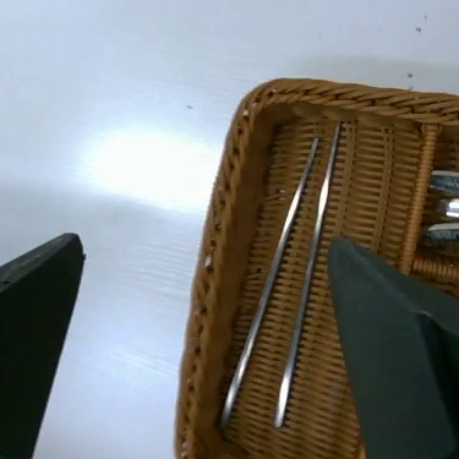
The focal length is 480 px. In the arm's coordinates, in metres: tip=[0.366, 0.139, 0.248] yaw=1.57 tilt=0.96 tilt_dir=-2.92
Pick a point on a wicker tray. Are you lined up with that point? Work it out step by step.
Wicker tray: pixel (399, 135)
Where the gripper would land, going straight down: (305, 226)
Offset right in the image ≈ 0.068 m
Offset up in the image ≈ 0.065 m
Image right, in the arm's axes = (cos(yaw), sin(yaw)) = (cos(1.57), sin(1.57)) = (0.001, 1.000)
Image up, in the arm's axes = (-sin(yaw), cos(yaw)) = (-1.000, 0.001)
Move = offset right × image right + offset up × image up = 0.068 × (0.001, 1.000) + 0.065 × (-1.000, 0.001) = (-0.065, 0.068) m
Target = tip + move = (0.366, 0.139) + (-0.065, 0.068) = (0.301, 0.207) m
Length of the move = √((-0.065)² + 0.068²) = 0.094 m
Lined up (within 0.02 m)? 0.094 ≥ 0.02, so no
